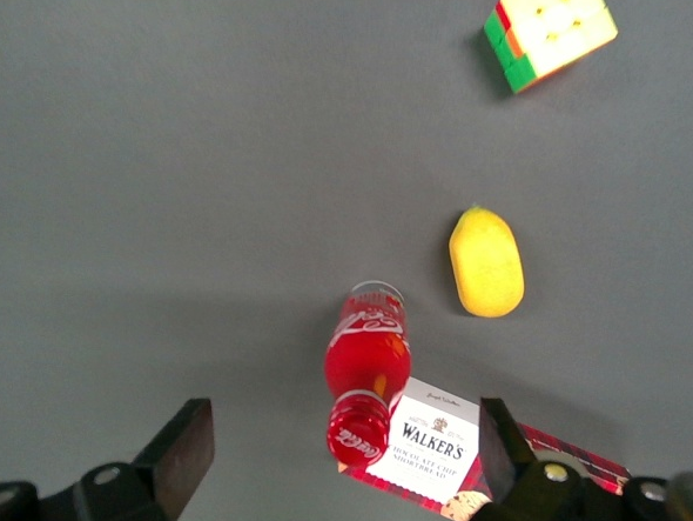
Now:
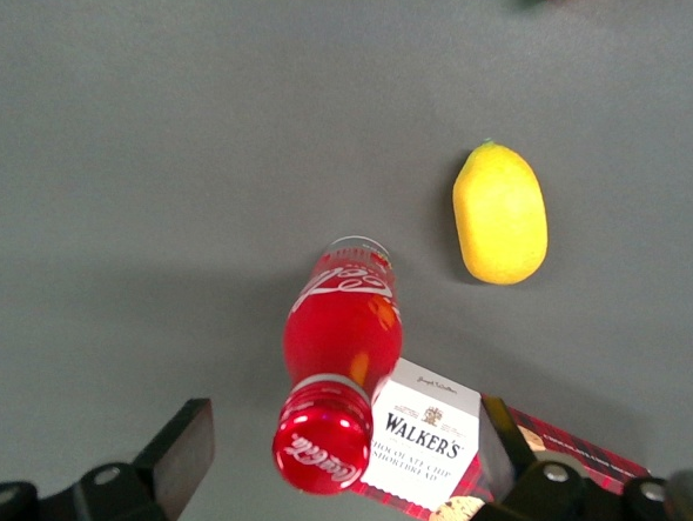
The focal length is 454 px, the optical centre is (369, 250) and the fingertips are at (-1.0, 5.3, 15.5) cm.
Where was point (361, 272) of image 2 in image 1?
[379, 314]
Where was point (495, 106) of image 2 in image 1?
[480, 176]
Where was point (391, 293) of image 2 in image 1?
[402, 329]
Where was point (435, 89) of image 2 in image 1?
[431, 163]
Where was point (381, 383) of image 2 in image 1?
[396, 396]
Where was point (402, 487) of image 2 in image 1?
[417, 484]
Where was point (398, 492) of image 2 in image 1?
[415, 488]
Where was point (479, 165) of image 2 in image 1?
[467, 226]
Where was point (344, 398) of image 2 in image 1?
[370, 405]
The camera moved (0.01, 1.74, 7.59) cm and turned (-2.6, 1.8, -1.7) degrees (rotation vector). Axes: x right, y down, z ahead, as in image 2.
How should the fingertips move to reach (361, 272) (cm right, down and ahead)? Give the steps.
Match in image 1: (379, 314)
Lens distortion: small
Without the rotation = (379, 314) rotated by (2.6, -1.8, 1.7) degrees = (363, 293)
Shift in y = 293 - 272 = 21 px
Pixels from centre = 293 - 250 = 43 px
Depth = (focal length * move down - pixels from centre * move ahead) / shift = (454 * 1.74 - 43 * 7.59) / 21 = (789.96 - 326.37) / 21 = 463.59 / 21 = 22.1 cm
Right of the camera = (x - centre x) * depth / focal length = (361 - 369) * 22.1 / 454 = -0.4 cm
Down from the camera = (y - centre y) * depth / focal length = (272 - 250) * 22.1 / 454 = 1.1 cm
From the fingertips = (right, down, depth) - fingertips = (-0.4, 1.1, 22.1) - (-1.0, 5.3, 15.5) = (0.6, -4.2, 6.6) cm
Would closing now pinch that exact spot? no
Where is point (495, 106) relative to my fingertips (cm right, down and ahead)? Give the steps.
Match in image 1: (480, 176)
Lens distortion: small
Without the rotation = (480, 176) rotated by (2.6, -1.8, 1.7) degrees = (468, 158)
Shift in y = 158 - 106 = 52 px
Pixels from centre = 158 - 250 = -92 px
Depth = (focal length * move down - pixels from centre * move ahead) / shift = (454 * 1.74 - (-92) * 7.59) / 52 = (789.96 - (-698.28)) / 52 = 1488.24 / 52 = 28.6 cm
Right of the camera = (x - centre x) * depth / focal length = (495 - 369) * 28.6 / 454 = 7.9 cm
Down from the camera = (y - centre y) * depth / focal length = (106 - 250) * 28.6 / 454 = -9.1 cm
From the fingertips = (right, down, depth) - fingertips = (7.9, -9.1, 28.6) - (-1.0, 5.3, 15.5) = (8.9, -14.4, 13.1) cm
Would closing now pinch that exact spot? no
